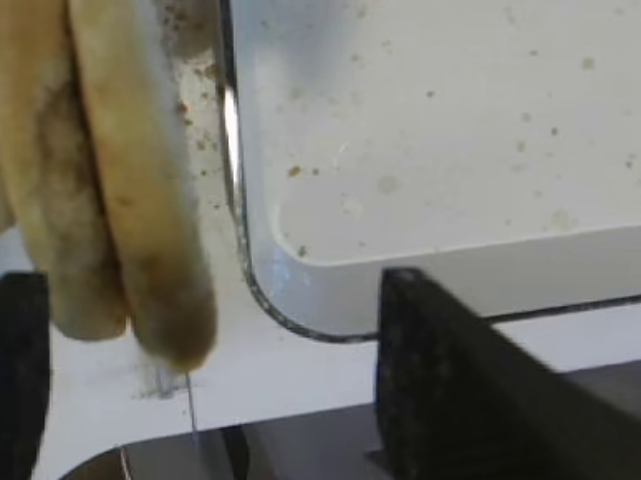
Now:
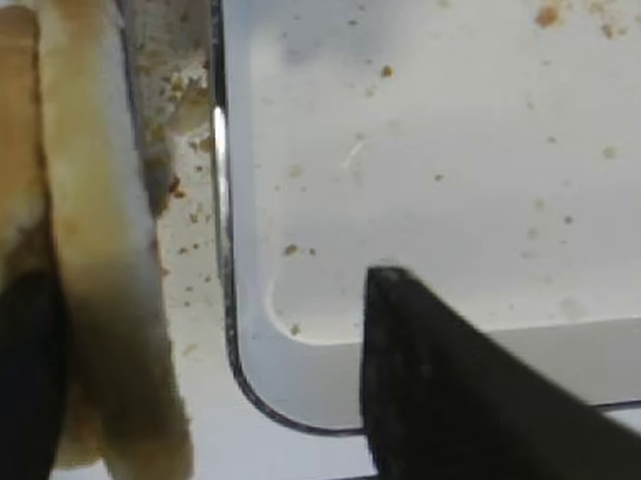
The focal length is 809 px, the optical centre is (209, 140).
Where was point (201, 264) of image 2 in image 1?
[209, 191]
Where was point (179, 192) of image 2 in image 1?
[186, 119]
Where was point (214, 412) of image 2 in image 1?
[228, 342]
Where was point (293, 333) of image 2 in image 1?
[300, 255]
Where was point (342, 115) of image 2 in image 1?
[337, 35]
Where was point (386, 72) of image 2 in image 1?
out of view
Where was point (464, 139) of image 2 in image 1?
[452, 56]
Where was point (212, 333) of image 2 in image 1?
[223, 260]
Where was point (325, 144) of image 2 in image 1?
[322, 65]
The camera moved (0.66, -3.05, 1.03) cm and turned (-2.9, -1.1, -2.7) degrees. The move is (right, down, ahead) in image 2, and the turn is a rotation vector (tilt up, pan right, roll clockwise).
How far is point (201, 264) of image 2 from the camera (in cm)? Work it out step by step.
Match in image 1: (209, 191)
Lens distortion: small
Without the rotation = (209, 191) rotated by (2.9, 1.1, 2.7) degrees = (223, 150)
Shift in y = 150 - 264 = -114 px
Pixels from centre = 150 - 140 = 10 px
Depth = (focal length * move down - pixels from centre * move ahead) / shift = (809 * (-3.05) - 10 * 1.03) / (-114) = (-2467.45 - 10.3) / (-114) = -2477.75 / (-114) = 21.7 cm
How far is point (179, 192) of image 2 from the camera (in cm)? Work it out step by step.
Match in image 1: (186, 119)
Lens distortion: small
Without the rotation = (186, 119) rotated by (2.9, 1.1, 2.7) degrees = (203, 77)
Shift in y = 77 - 192 = -115 px
Pixels from centre = 77 - 140 = -63 px
Depth = (focal length * move down - pixels from centre * move ahead) / shift = (809 * (-3.05) - (-63) * 1.03) / (-115) = (-2467.45 - (-64.89)) / (-115) = -2402.56 / (-115) = 20.9 cm
